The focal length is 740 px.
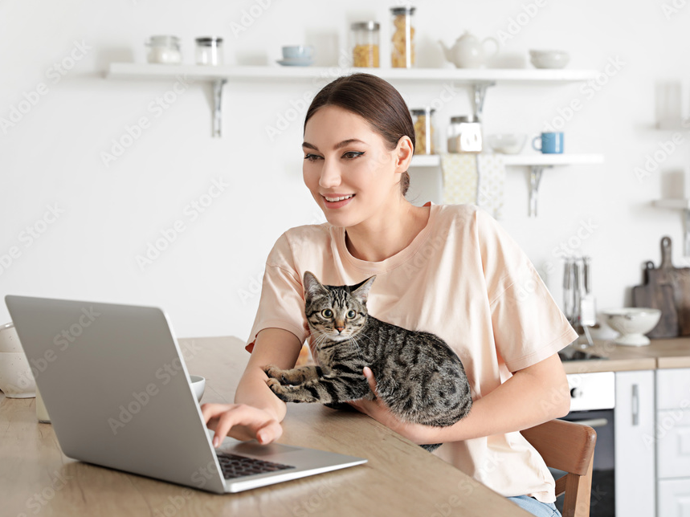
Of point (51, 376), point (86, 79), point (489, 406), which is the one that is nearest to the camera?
point (51, 376)

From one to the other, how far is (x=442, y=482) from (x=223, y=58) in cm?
236

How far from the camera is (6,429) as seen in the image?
3.89 feet

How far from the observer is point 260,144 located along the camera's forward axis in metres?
2.98

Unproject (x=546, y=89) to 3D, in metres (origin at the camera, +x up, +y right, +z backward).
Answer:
(0.73, 0.87, -3.17)

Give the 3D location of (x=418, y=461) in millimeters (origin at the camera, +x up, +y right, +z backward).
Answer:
(-256, 93, -936)

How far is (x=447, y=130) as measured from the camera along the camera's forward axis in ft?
9.91

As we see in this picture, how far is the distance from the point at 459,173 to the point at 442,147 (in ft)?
0.83

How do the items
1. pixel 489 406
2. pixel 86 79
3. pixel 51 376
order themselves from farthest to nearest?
pixel 86 79, pixel 489 406, pixel 51 376

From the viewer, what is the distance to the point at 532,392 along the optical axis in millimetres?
1257

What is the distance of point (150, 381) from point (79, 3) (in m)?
2.39

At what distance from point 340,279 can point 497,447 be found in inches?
16.7

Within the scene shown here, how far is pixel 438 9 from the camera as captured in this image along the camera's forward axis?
307cm

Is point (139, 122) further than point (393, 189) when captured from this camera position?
Yes

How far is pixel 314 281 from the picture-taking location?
1231 mm

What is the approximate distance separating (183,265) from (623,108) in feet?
6.58

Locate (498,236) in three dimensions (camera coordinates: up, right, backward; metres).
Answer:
(0.04, 0.28, -1.35)

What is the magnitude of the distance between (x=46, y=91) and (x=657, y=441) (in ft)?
8.54

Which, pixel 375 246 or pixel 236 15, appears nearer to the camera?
pixel 375 246

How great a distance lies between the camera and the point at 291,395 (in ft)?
3.87

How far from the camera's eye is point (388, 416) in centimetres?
117

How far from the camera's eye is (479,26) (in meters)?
3.11

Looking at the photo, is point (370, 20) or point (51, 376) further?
point (370, 20)
